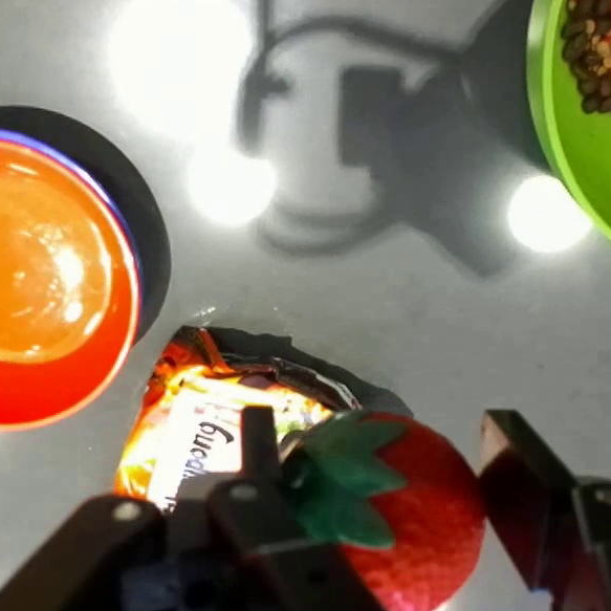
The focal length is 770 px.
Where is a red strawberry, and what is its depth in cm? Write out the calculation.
Location: (383, 480)
Endpoints: (317, 425), (468, 576)
Apparent size = √((468 − 317)² + (576 − 425)²) = 214 px
Physical size ≈ 4.4 cm
Distance from the camera = focal length × physical size / apparent size = 770 × 4.4 / 214 = 15.8 cm
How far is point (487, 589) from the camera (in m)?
0.48
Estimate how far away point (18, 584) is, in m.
0.10
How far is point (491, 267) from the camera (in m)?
0.39
